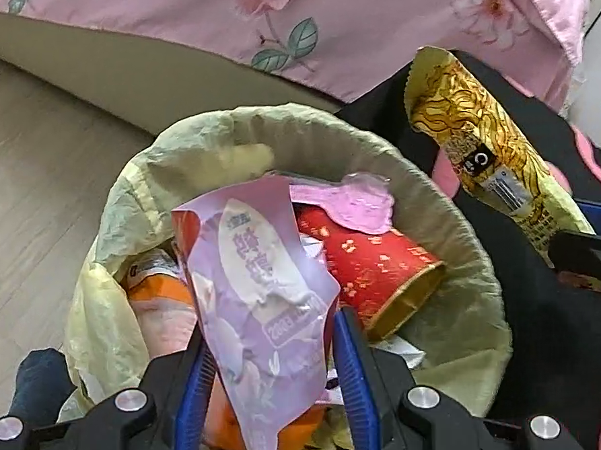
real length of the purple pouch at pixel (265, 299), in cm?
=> 7.3 cm.
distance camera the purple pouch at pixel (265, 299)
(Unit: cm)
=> 11.7 cm.
